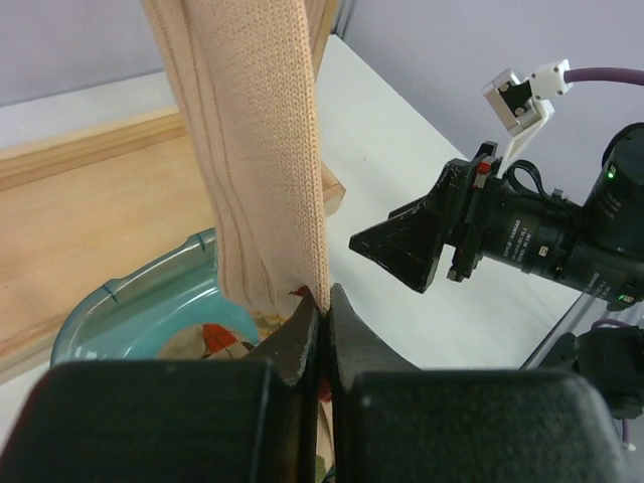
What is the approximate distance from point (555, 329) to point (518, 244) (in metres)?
0.387

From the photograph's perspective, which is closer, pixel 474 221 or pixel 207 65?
pixel 207 65

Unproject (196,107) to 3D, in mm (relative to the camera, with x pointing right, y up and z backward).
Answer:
(-41, 42, -122)

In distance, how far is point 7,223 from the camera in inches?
17.61

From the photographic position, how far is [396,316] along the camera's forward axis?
0.525 metres

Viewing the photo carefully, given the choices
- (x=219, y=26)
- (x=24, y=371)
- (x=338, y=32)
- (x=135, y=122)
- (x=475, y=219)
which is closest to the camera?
(x=219, y=26)

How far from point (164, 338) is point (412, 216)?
30.6cm

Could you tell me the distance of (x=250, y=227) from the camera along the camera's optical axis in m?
0.138

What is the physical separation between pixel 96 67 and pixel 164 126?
0.174 meters

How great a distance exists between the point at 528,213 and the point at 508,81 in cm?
9.1

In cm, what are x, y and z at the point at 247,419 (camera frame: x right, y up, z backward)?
(-0.7, -1.4, -3.2)

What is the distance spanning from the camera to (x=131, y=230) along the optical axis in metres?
0.484

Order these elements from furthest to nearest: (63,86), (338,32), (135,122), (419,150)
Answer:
(338,32), (419,150), (63,86), (135,122)

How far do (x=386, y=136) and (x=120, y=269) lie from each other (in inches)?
19.24

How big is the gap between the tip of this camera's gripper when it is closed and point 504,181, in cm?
19.7

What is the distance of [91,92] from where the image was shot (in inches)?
23.25

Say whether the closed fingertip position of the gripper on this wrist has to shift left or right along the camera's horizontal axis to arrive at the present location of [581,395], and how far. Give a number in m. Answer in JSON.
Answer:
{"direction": "right", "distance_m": 0.023}

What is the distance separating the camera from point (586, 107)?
61.3 cm

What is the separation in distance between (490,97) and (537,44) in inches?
18.65

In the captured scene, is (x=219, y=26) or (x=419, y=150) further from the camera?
(x=419, y=150)

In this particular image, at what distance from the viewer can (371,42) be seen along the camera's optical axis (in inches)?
33.38

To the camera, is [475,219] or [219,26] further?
[475,219]

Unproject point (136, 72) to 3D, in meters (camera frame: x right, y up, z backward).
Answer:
(-0.316, 0.280, -0.644)

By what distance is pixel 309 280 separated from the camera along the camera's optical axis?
11.9 centimetres

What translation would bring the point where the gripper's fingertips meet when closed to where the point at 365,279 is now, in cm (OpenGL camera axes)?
(5.4, -3.1, -39.3)

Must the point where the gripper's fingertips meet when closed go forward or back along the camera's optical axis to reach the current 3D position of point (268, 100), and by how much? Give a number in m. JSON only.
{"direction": "back", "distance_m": 0.048}

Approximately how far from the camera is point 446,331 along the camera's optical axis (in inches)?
20.97
